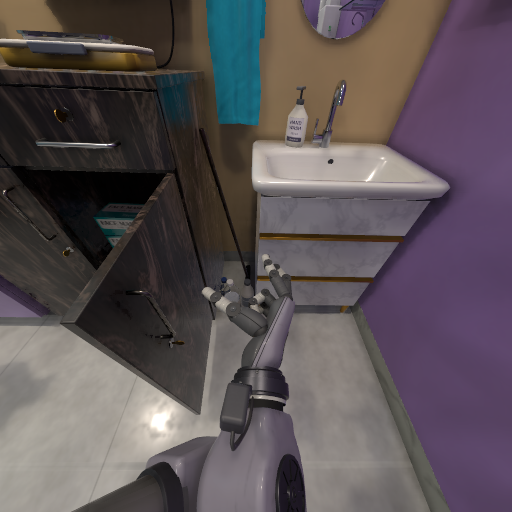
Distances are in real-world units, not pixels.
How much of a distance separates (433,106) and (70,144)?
104.3 cm

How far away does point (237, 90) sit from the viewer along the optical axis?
674 millimetres

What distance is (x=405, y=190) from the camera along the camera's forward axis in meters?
0.548

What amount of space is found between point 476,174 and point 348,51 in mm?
575

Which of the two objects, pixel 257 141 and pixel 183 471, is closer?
pixel 183 471

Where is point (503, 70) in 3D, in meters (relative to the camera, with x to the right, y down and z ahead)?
(0.593, -0.445, 0.458)

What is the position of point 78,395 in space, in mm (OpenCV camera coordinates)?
(-747, 587, 805)

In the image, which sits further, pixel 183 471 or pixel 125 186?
pixel 125 186

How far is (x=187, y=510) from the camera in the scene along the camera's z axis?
0.151 m

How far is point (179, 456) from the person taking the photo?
0.169m

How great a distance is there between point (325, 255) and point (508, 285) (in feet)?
1.472

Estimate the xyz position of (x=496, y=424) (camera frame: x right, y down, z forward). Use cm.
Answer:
(57.7, 40.4, 45.9)

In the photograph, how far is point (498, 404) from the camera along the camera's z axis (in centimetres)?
45.6

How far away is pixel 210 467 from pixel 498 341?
27.04 inches

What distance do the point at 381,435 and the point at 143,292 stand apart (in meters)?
1.028

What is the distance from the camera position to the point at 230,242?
126.1cm

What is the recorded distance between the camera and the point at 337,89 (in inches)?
25.59

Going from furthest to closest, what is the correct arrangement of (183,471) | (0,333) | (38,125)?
(0,333)
(38,125)
(183,471)

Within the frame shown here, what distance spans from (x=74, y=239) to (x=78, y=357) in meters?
0.642

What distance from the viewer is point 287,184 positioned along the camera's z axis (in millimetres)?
536

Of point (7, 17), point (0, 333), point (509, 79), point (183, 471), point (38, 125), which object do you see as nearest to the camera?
point (183, 471)

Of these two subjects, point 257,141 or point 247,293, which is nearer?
point 257,141

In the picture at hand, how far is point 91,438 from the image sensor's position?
0.714 meters
